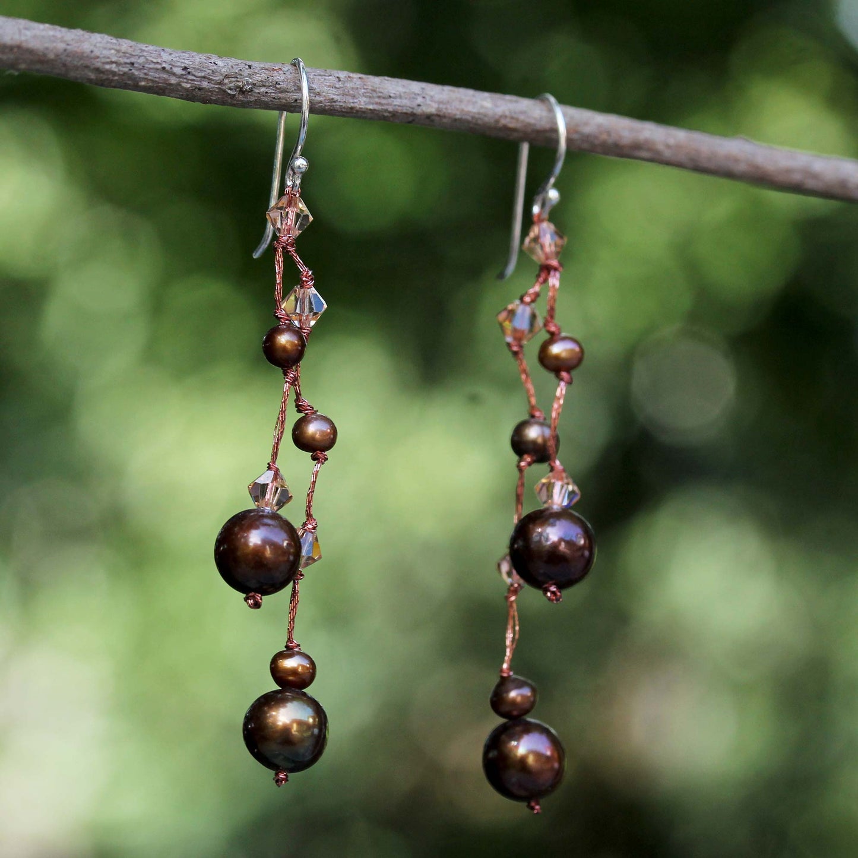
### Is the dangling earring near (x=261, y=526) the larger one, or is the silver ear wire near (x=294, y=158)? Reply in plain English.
The dangling earring comes out bigger.

